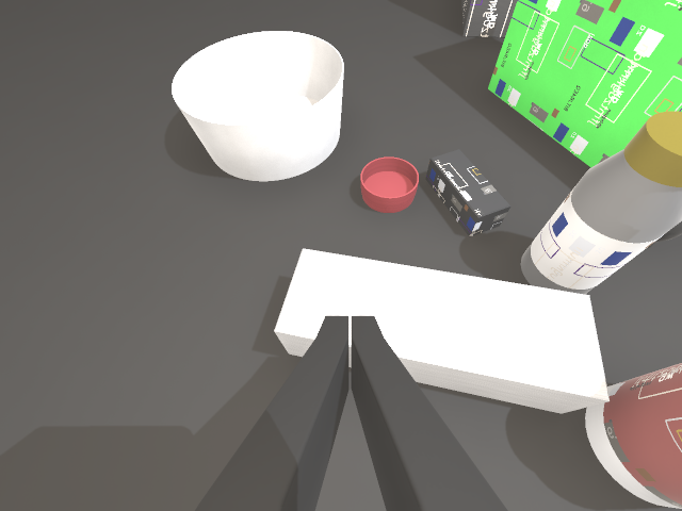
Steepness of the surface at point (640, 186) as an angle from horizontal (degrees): 68
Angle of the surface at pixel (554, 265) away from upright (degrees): 0
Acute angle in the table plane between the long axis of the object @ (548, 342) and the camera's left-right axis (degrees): 13
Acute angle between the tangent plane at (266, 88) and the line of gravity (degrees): 6
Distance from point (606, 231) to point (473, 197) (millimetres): 82
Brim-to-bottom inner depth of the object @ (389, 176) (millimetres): 13
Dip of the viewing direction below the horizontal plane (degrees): 57
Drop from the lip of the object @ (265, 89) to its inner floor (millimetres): 55
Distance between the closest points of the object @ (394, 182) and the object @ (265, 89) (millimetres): 42
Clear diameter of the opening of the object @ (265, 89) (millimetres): 131
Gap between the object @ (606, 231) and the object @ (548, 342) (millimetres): 18
